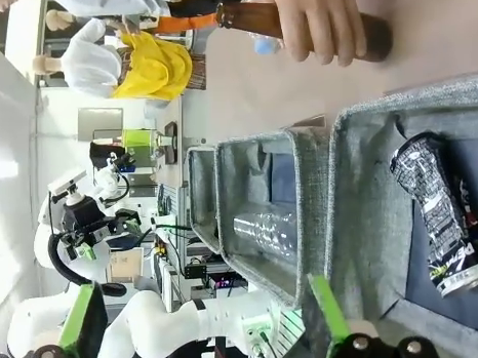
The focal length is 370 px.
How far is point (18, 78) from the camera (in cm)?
445.3
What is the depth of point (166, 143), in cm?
250.6
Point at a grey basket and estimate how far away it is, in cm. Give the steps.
Pixel: (203, 220)
Edges: (200, 146), (205, 244)
Apparent size = sqrt((205 - 200)^2 + (244 - 146)^2) = 98 px
Real size ≈ 24.9 cm
Distance = focal length * real size / apparent size = 370 * 24.9 / 98 = 94.0 cm
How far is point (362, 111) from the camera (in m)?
0.293
